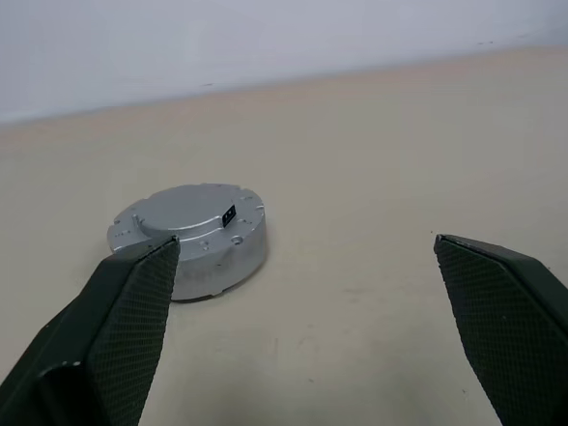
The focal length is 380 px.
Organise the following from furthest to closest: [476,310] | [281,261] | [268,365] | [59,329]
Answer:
[281,261] → [268,365] → [476,310] → [59,329]

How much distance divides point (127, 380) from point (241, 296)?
5.04 inches

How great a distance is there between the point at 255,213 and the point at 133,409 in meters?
0.145

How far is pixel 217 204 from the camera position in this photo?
206mm

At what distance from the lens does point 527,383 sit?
6.7 centimetres

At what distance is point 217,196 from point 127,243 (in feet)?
0.177

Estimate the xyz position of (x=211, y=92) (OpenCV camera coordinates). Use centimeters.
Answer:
(-10.8, -17.9, 56.2)

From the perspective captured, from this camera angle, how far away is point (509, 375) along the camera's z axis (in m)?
0.072

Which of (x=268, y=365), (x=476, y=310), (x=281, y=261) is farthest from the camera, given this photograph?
(x=281, y=261)

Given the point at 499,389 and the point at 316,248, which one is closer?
the point at 499,389

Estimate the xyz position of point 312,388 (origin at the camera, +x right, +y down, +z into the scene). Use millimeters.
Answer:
(11, 66, 141)

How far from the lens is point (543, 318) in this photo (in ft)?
0.207

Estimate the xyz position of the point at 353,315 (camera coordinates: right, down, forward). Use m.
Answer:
(0.031, 0.046, 0.172)

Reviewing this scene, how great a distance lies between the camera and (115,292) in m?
0.066

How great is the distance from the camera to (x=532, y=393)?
6.6cm

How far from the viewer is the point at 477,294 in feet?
0.272

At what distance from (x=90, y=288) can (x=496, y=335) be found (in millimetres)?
79

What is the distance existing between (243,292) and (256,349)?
3.8 centimetres

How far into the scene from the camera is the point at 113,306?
0.063 meters

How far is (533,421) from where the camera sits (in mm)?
66

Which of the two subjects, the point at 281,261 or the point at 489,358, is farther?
the point at 281,261

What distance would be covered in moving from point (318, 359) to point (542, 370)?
3.92 inches

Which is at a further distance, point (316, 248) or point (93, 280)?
point (316, 248)
